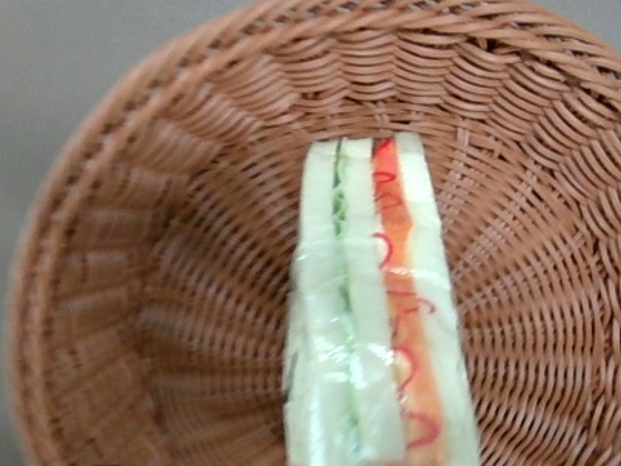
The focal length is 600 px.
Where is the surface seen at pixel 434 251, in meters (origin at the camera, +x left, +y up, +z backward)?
(-0.043, -0.007, -0.206)

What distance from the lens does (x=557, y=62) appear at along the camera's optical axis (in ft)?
0.687

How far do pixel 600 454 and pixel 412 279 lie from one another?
15.2cm

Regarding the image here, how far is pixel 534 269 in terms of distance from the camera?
262 millimetres

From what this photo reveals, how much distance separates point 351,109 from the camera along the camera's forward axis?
25.3 cm

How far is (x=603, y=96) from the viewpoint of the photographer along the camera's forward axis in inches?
8.42

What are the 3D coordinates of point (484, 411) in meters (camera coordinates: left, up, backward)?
(-0.083, -0.085, -0.273)

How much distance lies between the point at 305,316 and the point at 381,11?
107 millimetres

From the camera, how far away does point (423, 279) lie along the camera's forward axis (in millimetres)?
197

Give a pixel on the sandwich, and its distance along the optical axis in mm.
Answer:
(380, 356), 174 mm

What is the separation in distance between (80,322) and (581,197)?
0.218m

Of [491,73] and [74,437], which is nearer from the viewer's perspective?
[491,73]

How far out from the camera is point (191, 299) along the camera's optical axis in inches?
10.69

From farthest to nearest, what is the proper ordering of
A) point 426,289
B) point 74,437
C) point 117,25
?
point 117,25 > point 74,437 > point 426,289

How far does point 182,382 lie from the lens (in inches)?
10.90

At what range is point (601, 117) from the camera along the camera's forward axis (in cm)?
22.1

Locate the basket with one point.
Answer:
(591, 216)

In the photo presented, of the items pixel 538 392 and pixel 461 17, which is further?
pixel 538 392

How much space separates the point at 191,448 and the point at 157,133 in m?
0.148
